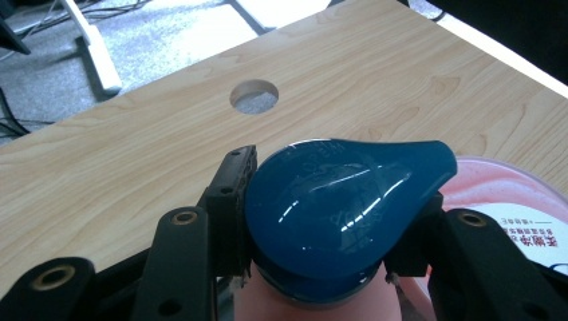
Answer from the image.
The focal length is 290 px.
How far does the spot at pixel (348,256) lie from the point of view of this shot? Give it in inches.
Roughly 2.8 in from the viewpoint.
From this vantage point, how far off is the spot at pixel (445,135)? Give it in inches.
10.3 in.
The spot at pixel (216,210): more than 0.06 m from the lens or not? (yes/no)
yes
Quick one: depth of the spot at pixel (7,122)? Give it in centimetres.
Roughly 111.4 cm from the viewpoint.
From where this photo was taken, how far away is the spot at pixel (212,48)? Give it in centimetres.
Depth: 130.0 cm.
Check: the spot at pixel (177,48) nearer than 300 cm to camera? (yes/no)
yes
